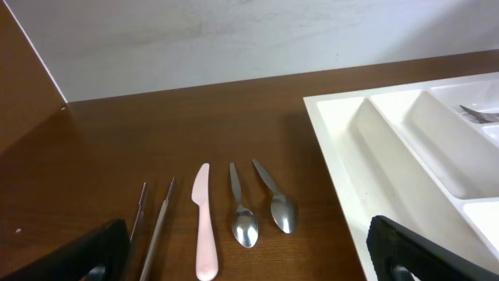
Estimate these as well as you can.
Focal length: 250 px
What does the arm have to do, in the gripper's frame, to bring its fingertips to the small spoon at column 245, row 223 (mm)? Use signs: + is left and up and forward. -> (5, -125, 133)
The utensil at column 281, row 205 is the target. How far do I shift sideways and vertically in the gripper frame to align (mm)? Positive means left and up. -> (-36, -116)
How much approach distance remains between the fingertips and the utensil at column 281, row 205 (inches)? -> 6.0
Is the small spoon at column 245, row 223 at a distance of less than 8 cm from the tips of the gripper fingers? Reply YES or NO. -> NO.
